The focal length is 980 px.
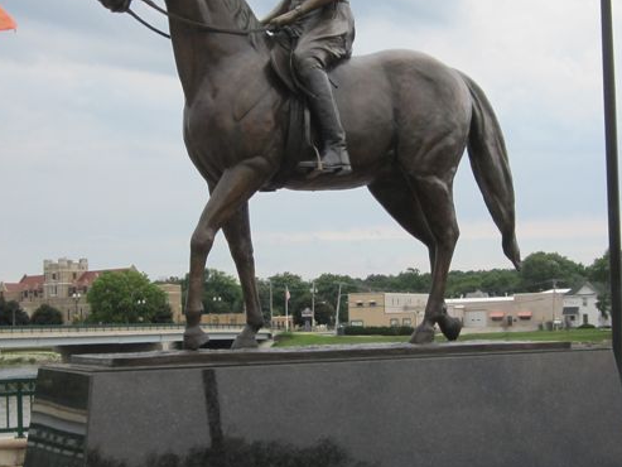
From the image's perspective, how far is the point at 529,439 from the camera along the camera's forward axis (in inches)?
245

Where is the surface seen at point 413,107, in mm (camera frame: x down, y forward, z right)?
(-888, 6968, 726)

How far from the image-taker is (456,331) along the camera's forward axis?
295 inches

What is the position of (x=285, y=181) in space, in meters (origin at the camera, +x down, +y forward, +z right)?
(-0.36, 6.73, -0.17)

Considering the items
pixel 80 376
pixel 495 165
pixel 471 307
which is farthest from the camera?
pixel 471 307

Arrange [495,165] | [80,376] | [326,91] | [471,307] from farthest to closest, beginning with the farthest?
[471,307] → [495,165] → [326,91] → [80,376]

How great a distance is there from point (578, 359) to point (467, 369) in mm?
946

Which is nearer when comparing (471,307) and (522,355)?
(522,355)

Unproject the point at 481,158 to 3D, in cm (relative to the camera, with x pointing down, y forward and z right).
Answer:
(-59, 773, 134)

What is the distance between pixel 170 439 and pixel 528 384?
251 centimetres

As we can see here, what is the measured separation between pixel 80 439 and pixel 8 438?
1110cm

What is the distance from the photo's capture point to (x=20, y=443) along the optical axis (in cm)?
1515

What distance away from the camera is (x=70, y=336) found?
62.1m

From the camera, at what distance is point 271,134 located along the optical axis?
6.35 metres

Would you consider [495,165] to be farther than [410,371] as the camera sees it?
Yes

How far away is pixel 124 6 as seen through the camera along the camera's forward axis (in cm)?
597

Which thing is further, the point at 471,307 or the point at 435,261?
the point at 471,307

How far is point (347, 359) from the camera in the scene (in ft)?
19.5

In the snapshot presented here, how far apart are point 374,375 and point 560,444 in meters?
1.41

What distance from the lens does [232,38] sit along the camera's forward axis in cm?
649

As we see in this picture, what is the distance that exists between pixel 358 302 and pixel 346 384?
15212 mm

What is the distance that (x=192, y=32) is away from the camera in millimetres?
6440

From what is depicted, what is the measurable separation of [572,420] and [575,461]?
276 millimetres
